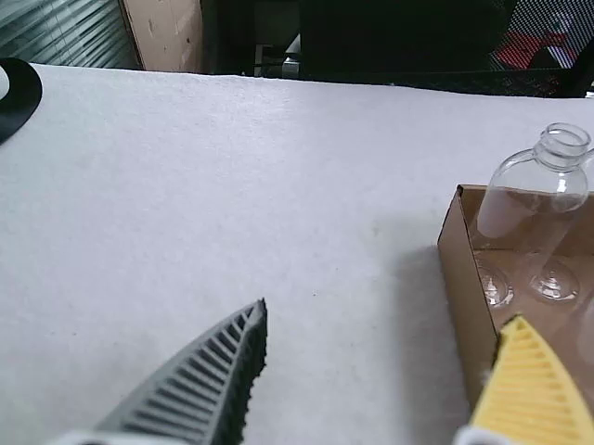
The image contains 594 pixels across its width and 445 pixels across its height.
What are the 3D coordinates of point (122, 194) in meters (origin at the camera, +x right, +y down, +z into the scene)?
(-0.157, -0.026, 0.375)

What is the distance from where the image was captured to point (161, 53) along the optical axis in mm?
1167

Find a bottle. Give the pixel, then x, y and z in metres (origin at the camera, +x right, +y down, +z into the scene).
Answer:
[548, 177], at (0.124, -0.023, 0.209)

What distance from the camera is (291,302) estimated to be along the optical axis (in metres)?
0.30

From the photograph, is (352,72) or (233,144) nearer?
(233,144)

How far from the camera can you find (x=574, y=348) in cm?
27.8

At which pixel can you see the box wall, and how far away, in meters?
(461, 279), 0.271 meters

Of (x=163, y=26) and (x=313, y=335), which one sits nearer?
(x=313, y=335)

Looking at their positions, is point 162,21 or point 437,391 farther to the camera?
point 162,21

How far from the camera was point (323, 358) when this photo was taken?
10.45 inches

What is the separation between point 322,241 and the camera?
1.113 feet

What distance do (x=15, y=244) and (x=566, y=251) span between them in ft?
1.42

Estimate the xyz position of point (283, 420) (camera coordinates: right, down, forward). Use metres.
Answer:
(-0.008, 0.112, 0.239)

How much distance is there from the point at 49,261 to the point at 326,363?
22.3 centimetres

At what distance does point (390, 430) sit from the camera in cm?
23.6

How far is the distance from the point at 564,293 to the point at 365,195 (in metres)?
0.17

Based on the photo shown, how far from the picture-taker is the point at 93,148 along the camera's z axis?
1.377ft

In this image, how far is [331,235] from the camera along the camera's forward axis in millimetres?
343

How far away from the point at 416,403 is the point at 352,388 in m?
0.04
